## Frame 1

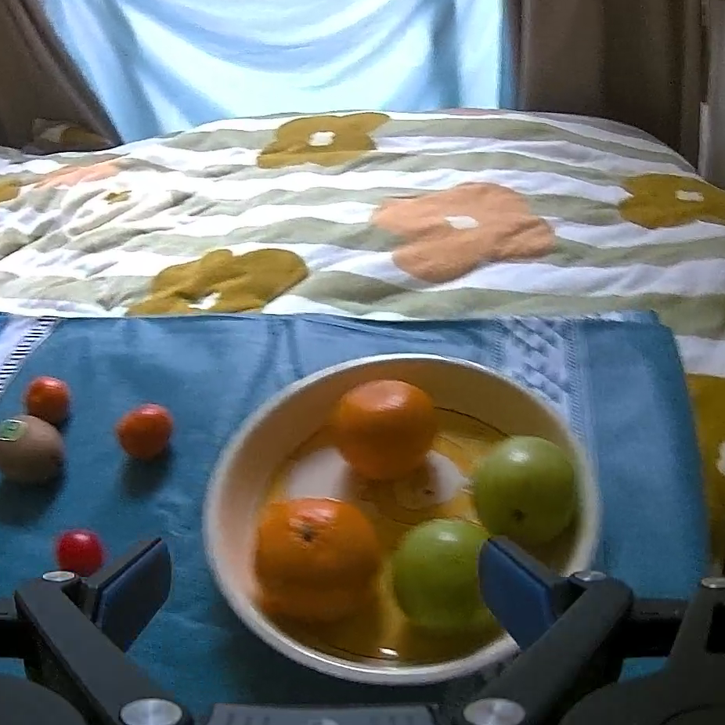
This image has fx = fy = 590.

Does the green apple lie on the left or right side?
Right.
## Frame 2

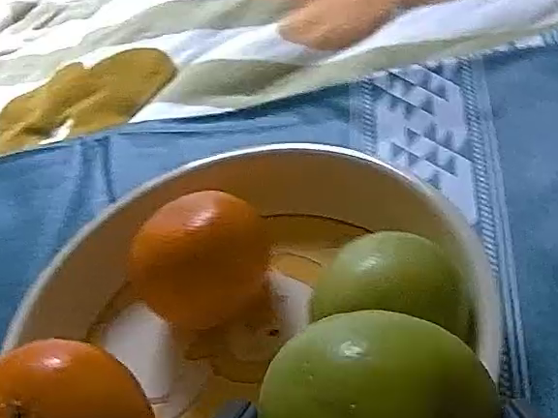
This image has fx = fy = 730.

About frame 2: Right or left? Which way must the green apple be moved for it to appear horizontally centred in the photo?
Left.
